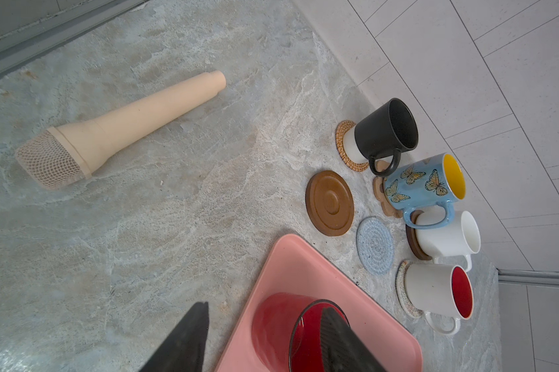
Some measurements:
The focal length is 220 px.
**Question:** Say whether the arm needs to shift left or right to align with the dark brown wooden round located at (x=329, y=197).
**Answer:** Right

**Question:** how far is the hand from the grey-blue crochet coaster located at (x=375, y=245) at the finger tips
(Unit: m)
**Answer:** 0.410 metres

**Question:** The dark brown wooden round located at (x=329, y=197): still ahead of the fingertips after they advance 0.38 metres in the direction they face? Yes or no?
**Answer:** No

